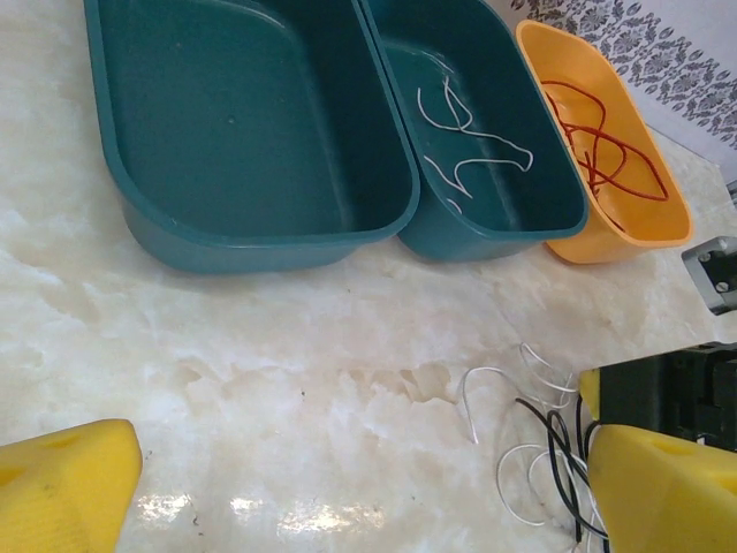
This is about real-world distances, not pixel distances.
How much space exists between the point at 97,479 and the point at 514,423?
28.9cm

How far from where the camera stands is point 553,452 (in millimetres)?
317

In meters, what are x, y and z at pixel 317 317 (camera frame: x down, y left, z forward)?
(0.022, 0.026, 0.275)

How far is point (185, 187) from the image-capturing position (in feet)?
0.865

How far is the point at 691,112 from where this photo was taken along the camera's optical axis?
62.5cm

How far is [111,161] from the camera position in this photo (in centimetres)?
18.2

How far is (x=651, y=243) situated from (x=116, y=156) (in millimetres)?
392

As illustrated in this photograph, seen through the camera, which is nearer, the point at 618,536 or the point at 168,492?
the point at 618,536

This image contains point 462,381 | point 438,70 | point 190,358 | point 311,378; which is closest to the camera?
point 190,358

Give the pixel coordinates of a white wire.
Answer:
(463, 129)

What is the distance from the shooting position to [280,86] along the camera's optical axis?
1.077 ft

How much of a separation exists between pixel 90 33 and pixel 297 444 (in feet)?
0.721

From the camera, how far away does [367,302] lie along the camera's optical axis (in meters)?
0.297

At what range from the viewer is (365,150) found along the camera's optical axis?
0.300 meters

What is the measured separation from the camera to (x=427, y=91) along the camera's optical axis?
16.31 inches

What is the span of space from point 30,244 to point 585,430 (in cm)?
38.0

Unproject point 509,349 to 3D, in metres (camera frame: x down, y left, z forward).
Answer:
(0.052, -0.112, 0.341)

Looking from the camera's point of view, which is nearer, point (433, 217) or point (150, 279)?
point (150, 279)
